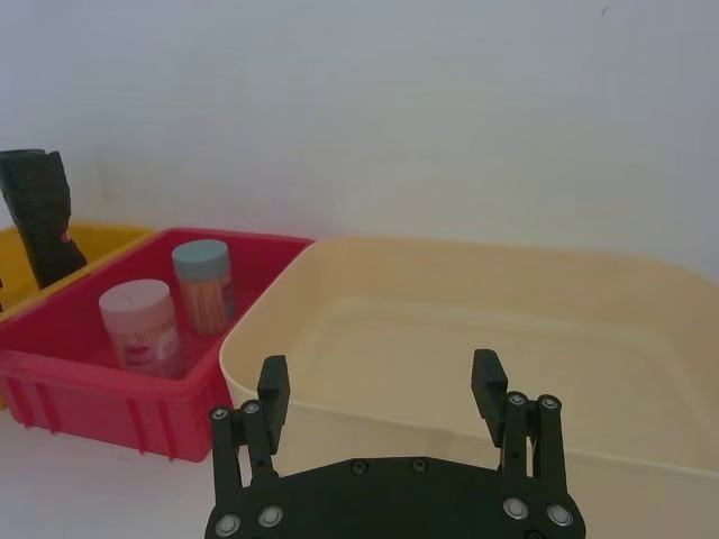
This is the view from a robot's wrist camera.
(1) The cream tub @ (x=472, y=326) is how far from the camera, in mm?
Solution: Somewhere near 427 millimetres.
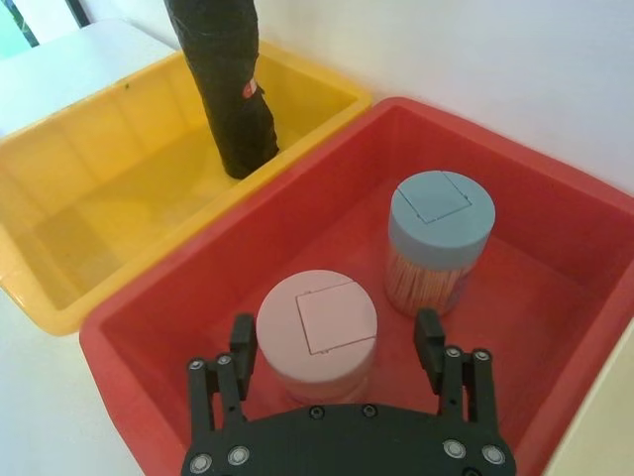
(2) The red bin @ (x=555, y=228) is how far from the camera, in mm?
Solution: Somewhere near 229 millimetres.
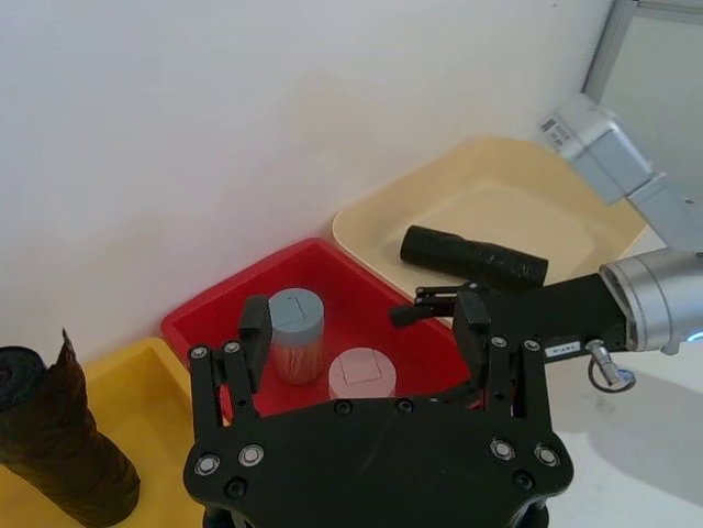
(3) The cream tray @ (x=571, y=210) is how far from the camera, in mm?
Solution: Somewhere near 624 millimetres.
